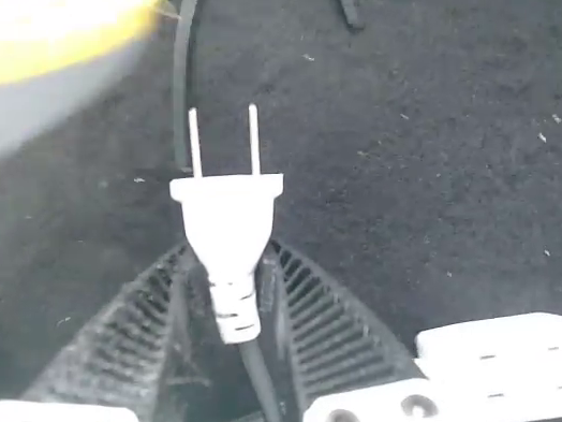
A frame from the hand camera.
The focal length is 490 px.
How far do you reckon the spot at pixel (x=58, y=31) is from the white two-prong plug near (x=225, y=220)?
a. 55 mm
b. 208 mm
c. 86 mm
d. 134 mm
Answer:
a. 55 mm
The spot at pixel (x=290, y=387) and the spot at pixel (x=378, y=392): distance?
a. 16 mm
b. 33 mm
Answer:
a. 16 mm
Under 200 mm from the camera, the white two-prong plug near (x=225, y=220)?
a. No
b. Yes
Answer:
b. Yes
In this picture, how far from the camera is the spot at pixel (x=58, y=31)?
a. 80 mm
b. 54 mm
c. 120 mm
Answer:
a. 80 mm
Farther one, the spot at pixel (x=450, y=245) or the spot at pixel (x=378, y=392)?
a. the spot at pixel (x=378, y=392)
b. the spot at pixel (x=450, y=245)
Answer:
b. the spot at pixel (x=450, y=245)
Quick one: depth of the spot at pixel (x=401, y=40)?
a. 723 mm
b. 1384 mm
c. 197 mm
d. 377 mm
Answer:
c. 197 mm
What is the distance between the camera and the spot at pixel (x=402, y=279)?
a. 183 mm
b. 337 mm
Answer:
a. 183 mm
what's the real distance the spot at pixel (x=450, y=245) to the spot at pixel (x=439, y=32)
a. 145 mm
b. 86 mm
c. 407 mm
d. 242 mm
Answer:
b. 86 mm
